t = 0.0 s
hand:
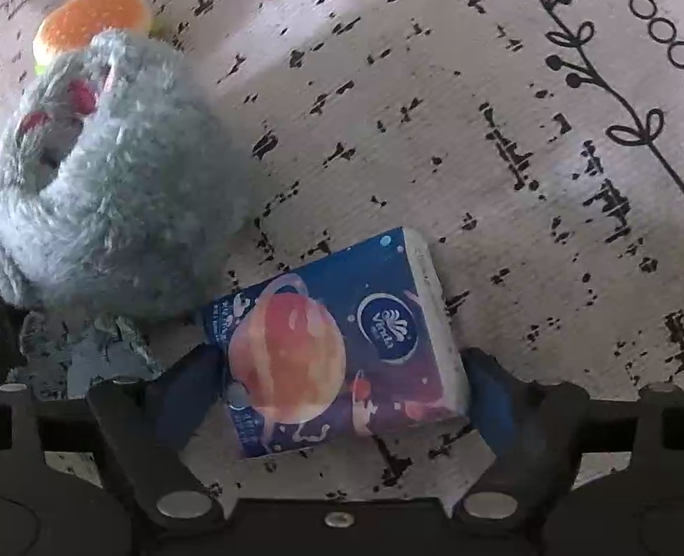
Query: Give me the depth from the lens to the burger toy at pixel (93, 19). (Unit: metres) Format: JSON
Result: {"result_m": 0.173}
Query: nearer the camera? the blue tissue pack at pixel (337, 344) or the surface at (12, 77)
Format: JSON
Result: {"result": "blue tissue pack at pixel (337, 344)"}
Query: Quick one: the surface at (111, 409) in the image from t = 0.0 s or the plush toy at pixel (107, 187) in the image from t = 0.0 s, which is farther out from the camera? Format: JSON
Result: {"result": "plush toy at pixel (107, 187) in the image from t = 0.0 s"}
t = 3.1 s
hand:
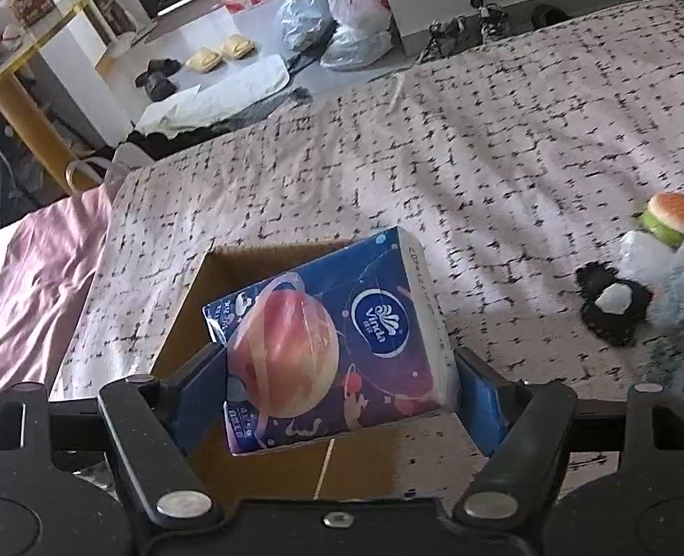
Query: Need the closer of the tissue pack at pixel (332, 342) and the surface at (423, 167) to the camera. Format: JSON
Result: {"result": "tissue pack at pixel (332, 342)"}
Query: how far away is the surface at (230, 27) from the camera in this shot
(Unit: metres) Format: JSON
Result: {"result_m": 2.175}
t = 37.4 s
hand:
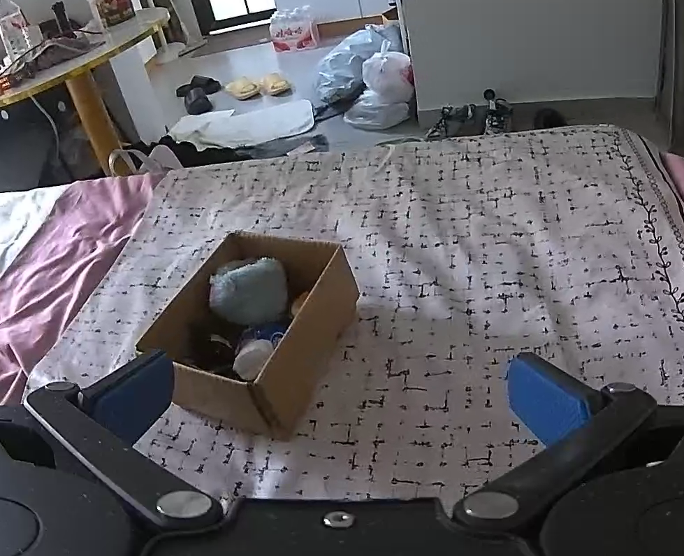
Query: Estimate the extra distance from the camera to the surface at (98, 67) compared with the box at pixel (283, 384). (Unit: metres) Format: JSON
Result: {"result_m": 1.198}
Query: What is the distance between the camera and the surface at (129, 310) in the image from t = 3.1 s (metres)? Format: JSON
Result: {"result_m": 0.544}
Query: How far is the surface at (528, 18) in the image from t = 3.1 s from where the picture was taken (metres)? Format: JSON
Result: {"result_m": 1.321}
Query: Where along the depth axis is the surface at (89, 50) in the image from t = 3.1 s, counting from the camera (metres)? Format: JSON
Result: {"result_m": 2.413}
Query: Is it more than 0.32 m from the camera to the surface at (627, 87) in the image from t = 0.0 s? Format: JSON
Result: {"result": false}
